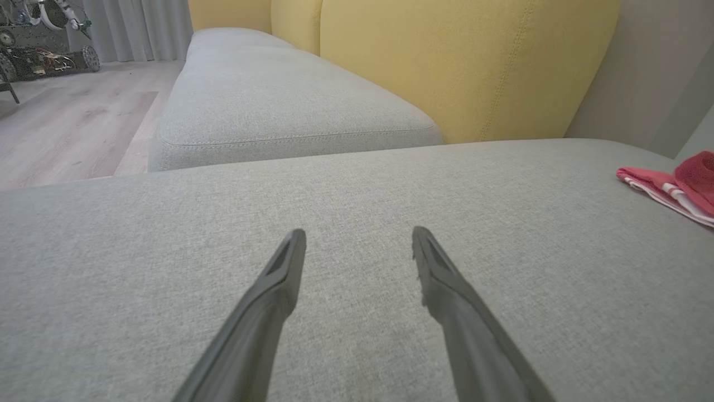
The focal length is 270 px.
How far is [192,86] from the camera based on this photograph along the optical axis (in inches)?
22.80

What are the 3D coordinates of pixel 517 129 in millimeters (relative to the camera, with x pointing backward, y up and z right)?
(-576, 178, 342)

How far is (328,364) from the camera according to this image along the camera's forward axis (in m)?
0.12

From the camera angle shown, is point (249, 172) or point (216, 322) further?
point (249, 172)

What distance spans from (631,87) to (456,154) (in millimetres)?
547

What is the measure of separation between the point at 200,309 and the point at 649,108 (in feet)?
2.74

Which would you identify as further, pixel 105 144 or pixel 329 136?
pixel 105 144

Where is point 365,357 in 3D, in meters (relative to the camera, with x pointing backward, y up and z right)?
(-0.120, -0.064, 0.003)

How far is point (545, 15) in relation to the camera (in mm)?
451

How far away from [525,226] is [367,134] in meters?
0.35

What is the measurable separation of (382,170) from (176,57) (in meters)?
3.53

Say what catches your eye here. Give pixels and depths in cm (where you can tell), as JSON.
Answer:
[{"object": "yellow backrest", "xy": [468, 61], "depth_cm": 54.8}, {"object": "garment", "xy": [677, 186]}]

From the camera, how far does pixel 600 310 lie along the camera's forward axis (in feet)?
0.48

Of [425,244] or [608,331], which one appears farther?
[608,331]

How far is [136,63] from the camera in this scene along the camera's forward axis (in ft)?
8.27

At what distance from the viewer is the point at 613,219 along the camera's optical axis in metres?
0.23

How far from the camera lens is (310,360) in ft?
0.38

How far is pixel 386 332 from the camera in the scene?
0.425 feet
